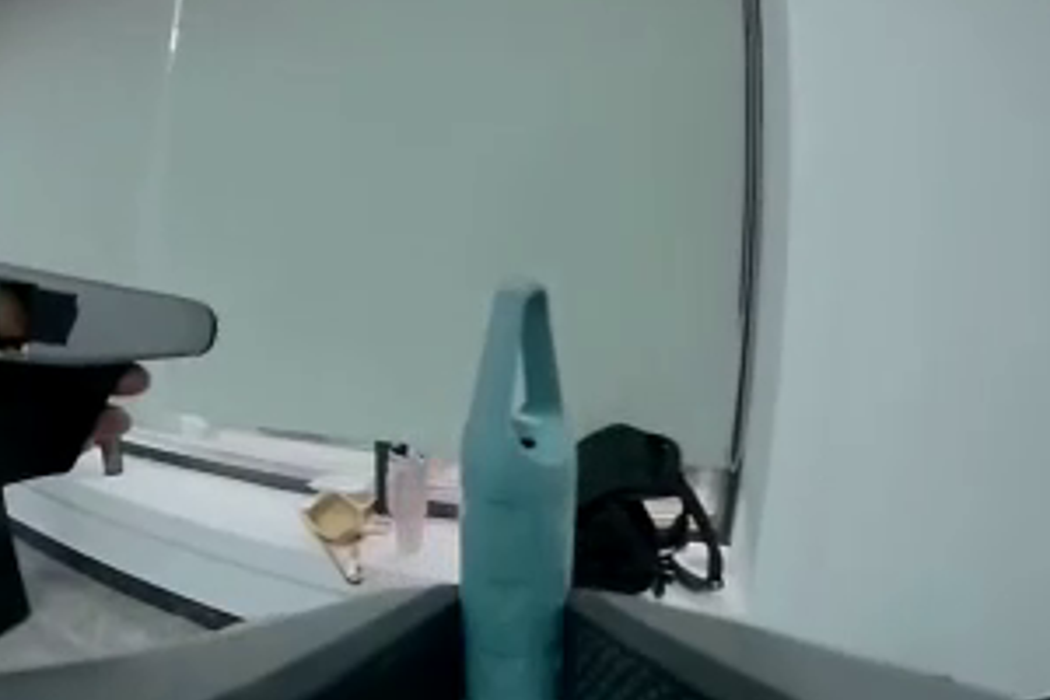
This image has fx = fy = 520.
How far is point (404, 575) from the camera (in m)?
1.15
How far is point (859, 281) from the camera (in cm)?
86.7
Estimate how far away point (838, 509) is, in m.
0.91
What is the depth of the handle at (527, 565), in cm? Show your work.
Physical span ≈ 2.0 cm
Opposite edges: (463, 565), (568, 565)
Span in the image = 568 - 463 = 105 px
Depth = focal length · physical span / span in the image = 520 · 2.0 / 105 = 9.9 cm
